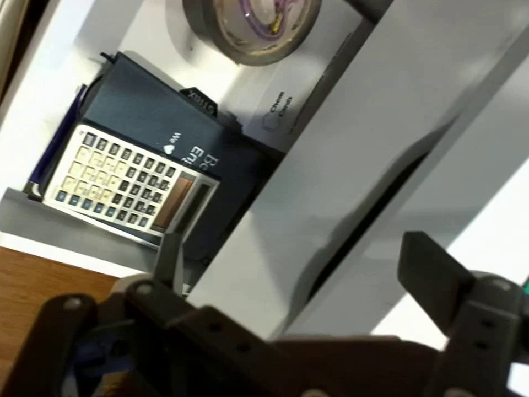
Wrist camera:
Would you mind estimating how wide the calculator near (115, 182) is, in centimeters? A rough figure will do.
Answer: I'd put it at 7 cm.
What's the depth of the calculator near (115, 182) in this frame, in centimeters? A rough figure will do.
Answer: Looks like 33 cm.
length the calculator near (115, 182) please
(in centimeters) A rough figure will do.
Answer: Looks like 13 cm.
